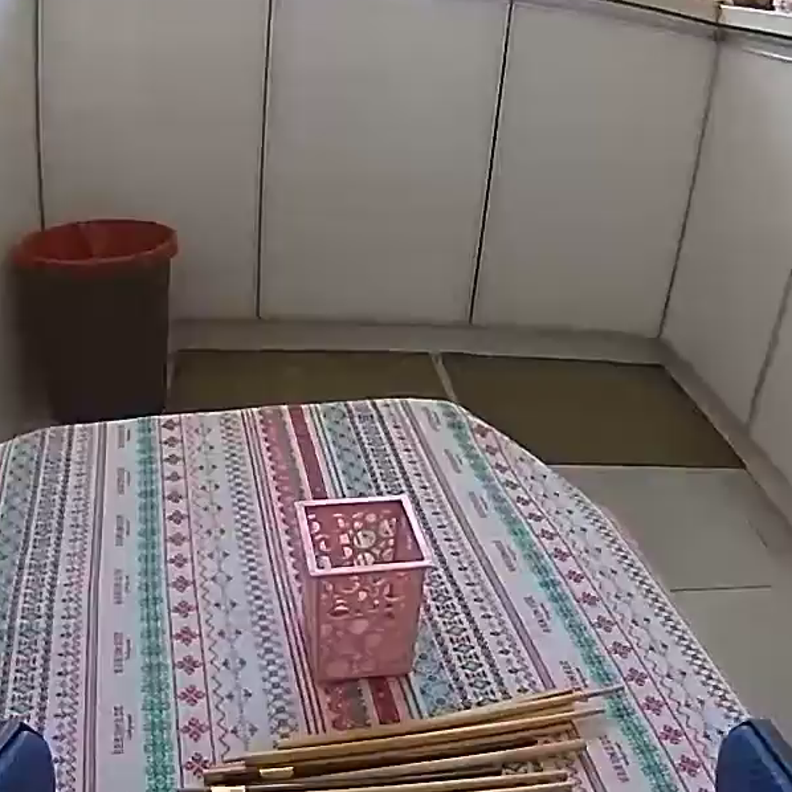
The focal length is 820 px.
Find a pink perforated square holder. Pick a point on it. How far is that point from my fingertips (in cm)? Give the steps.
Where the fingertips would meet: pixel (389, 718), depth: about 13.1 cm
Pink perforated square holder: pixel (362, 600), depth: about 50.7 cm
Ahead = object depth - fingertip depth = 50.7 - 13.1 = 37.6 cm
Right of the fingertips: about -1.8 cm
Down from the fingertips: about 2.4 cm
Total distance = sqrt(ahead^2 + right^2 + down^2) = sqrt(37.6^2 + (-1.8)^2 + 2.4^2) = 37.7 cm
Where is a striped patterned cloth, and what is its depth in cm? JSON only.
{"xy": [123, 699], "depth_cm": 51.1}
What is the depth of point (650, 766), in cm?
50.1
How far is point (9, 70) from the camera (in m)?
1.031
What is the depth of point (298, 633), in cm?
58.2
